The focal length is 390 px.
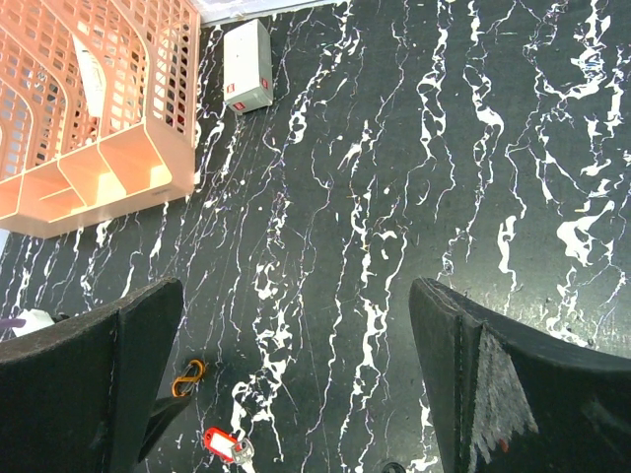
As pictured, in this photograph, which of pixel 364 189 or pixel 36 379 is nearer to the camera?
pixel 36 379

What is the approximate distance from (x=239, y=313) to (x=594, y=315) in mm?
339

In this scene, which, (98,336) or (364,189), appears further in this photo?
(364,189)

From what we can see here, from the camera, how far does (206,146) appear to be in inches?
21.08

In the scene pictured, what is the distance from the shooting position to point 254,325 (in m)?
0.43

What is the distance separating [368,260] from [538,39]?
10.76 inches

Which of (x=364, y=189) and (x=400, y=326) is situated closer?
(x=400, y=326)

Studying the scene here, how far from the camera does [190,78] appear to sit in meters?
0.57

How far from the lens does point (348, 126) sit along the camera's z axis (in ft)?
1.46

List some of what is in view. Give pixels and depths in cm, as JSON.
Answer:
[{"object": "clip", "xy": [187, 377], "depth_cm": 44.7}, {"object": "red key", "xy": [220, 442], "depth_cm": 41.0}]

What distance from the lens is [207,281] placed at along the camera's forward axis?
47.5 cm

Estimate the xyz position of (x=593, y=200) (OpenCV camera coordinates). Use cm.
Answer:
(23.3, -3.3, 32.2)

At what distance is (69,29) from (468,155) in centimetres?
50.8

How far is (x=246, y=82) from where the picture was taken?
1.585 feet

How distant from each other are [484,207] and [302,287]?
199 mm

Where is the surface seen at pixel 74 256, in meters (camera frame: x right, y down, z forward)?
(-0.377, 0.026, 0.600)

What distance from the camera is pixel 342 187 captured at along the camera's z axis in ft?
1.40

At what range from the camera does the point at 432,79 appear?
414 mm
